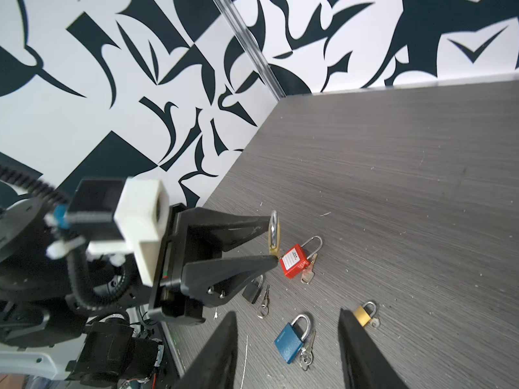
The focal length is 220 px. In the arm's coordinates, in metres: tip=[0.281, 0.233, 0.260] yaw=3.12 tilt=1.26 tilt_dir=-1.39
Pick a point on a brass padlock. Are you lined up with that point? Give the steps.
Brass padlock: at (365, 315)
Going straight down, the gripper lands at: (400, 375)
Error right in the image ≈ -0.023 m
Error up in the image ≈ 0.061 m
Image right, in the arm's axes = (cos(yaw), sin(yaw)) = (cos(3.12), sin(3.12)) = (-1.000, 0.022)
Image up, in the arm's axes = (-sin(yaw), cos(yaw)) = (-0.022, -1.000)
Move = error right × image right + error up × image up = -0.023 × (-1.000, 0.022) + 0.061 × (-0.022, -1.000) = (0.022, -0.062) m
New position = tip + move = (0.281, 0.233) + (0.022, -0.062) = (0.303, 0.171) m
Distance to move = √(0.022² + (-0.062)²) = 0.066 m
Lined up (within 0.02 m)? 0.066 ≥ 0.02, so no
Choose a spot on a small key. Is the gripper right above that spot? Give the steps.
Small key: at (306, 274)
Going straight down, the gripper lands at: (400, 375)
Error right in the image ≈ -0.110 m
Error up in the image ≈ 0.136 m
Image right, in the arm's axes = (cos(yaw), sin(yaw)) = (cos(3.12), sin(3.12)) = (-1.000, 0.022)
Image up, in the arm's axes = (-sin(yaw), cos(yaw)) = (-0.022, -1.000)
Move = error right × image right + error up × image up = -0.110 × (-1.000, 0.022) + 0.136 × (-0.022, -1.000) = (0.107, -0.138) m
New position = tip + move = (0.281, 0.233) + (0.107, -0.138) = (0.388, 0.095) m
Distance to move = √(0.107² + (-0.138)²) = 0.175 m
Lined up (within 0.02 m)? 0.175 ≥ 0.02, so no
